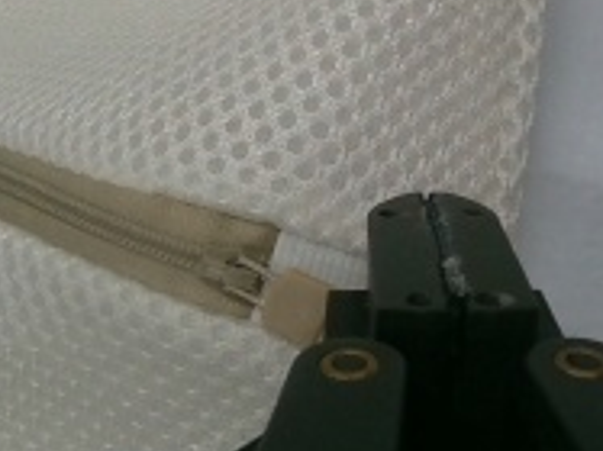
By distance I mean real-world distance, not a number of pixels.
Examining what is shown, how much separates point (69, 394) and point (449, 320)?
0.082 meters

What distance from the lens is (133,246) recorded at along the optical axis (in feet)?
0.429

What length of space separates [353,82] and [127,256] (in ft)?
0.168

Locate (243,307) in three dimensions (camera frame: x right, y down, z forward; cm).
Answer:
(-0.9, 1.4, 11.9)

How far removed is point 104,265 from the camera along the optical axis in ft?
0.435

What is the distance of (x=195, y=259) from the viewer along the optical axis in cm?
12.4

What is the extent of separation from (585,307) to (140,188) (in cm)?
8.3

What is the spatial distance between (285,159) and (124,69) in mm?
55

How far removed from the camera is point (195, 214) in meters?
0.127

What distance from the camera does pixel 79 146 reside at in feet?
0.479

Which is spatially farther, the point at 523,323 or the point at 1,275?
the point at 1,275

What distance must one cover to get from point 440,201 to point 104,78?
89 mm

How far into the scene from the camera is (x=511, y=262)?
0.082m

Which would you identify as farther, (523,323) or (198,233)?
(198,233)

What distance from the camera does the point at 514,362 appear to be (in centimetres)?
7.4

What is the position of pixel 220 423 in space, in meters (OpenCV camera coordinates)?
(-0.013, 0.033, 0.117)

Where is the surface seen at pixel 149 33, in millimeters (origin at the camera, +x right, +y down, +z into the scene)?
(-33, -42, 160)

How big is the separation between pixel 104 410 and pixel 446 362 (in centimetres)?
7.3

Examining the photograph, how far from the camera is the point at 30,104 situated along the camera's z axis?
6.47 inches

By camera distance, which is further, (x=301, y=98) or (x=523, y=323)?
(x=301, y=98)

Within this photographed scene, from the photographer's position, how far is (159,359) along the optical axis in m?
0.122
